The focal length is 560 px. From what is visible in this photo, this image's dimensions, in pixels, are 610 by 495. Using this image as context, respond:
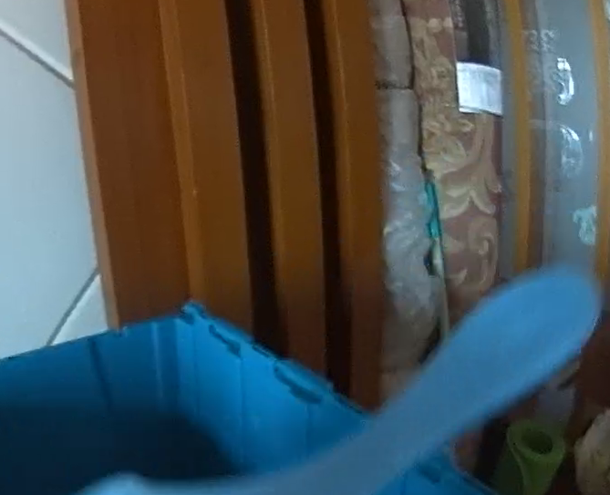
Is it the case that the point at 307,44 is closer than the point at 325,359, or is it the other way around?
the point at 307,44

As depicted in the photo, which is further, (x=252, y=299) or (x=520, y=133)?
(x=520, y=133)

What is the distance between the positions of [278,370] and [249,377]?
0.046 metres

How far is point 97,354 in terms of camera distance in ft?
1.755

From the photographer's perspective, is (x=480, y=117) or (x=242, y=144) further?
(x=480, y=117)

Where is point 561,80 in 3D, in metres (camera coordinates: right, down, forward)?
(0.600, -0.398, 1.166)

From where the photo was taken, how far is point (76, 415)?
1.712ft

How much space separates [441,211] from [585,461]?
649 millimetres

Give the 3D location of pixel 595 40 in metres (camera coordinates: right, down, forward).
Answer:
(0.642, -0.463, 1.043)

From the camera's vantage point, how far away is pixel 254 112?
33.19 inches

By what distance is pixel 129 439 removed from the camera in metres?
0.558

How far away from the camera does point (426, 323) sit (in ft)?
3.499

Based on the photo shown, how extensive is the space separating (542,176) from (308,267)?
687 millimetres

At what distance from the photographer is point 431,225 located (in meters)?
1.075

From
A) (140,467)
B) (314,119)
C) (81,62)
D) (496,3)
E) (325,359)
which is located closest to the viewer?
(140,467)

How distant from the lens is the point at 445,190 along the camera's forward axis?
3.544 ft

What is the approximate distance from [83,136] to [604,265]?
3.470 feet

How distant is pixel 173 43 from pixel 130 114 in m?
0.116

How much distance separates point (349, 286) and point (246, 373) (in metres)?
0.526

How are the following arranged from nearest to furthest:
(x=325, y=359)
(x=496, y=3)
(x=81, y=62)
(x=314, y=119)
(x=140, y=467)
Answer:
(x=140, y=467), (x=81, y=62), (x=314, y=119), (x=325, y=359), (x=496, y=3)

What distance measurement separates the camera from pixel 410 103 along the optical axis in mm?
1059

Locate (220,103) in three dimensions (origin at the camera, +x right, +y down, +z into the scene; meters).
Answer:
(-0.110, -0.203, 0.766)

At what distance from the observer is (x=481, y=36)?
1.046 m
